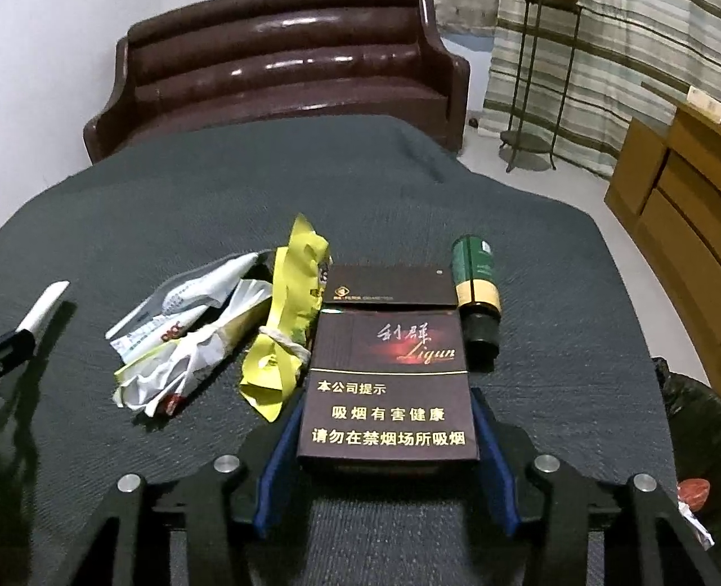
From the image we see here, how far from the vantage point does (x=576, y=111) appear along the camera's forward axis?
1.386 m

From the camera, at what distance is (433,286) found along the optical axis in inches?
5.62

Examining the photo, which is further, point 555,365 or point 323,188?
point 323,188

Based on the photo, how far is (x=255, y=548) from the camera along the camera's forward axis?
0.312ft

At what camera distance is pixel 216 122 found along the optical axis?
1267mm

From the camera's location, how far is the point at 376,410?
105 mm

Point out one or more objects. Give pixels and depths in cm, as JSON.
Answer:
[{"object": "dark cigarette box", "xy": [389, 365], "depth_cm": 11.8}, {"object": "green bottle", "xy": [477, 291], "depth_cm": 14.9}, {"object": "yellow wrapper", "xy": [288, 320], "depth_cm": 14.7}]

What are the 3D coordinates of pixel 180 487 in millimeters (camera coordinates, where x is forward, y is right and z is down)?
(66, -45, 45)

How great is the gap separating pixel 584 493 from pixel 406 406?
2.43 inches

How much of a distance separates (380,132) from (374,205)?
200 millimetres

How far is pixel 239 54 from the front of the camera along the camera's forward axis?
1.483 m

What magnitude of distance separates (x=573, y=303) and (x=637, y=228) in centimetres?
139.9

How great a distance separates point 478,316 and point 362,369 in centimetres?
5.8

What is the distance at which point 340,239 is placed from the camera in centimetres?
21.3

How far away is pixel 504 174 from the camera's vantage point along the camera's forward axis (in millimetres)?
1492

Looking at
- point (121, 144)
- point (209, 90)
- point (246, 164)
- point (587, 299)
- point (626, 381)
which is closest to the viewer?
point (626, 381)

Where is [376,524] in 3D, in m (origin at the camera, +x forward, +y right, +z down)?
(0.102, 0.004, 0.081)
